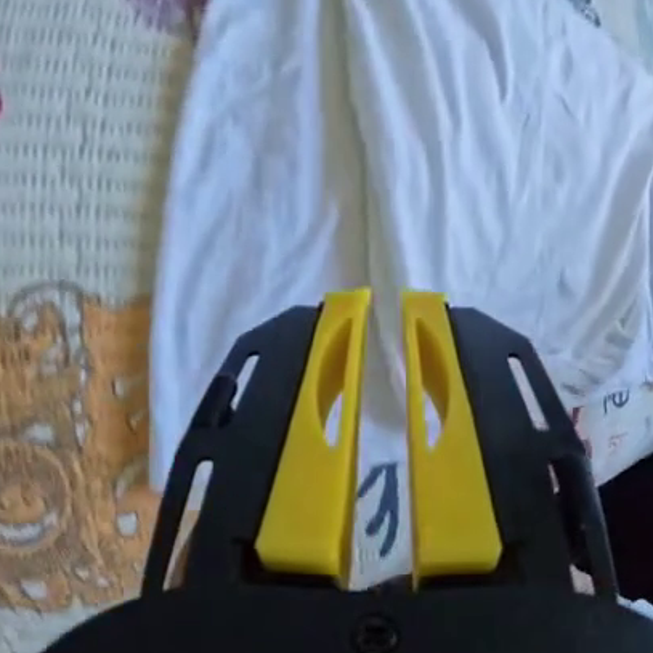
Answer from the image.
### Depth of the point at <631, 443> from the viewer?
roughly 43.4 centimeters

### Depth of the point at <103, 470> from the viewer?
roughly 19.1 centimeters

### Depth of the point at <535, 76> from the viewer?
roughly 28.3 centimeters

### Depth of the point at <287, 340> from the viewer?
roughly 10.3 centimeters

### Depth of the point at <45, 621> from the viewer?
roughly 17.3 centimeters

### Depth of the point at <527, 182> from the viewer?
roughly 28.9 centimeters

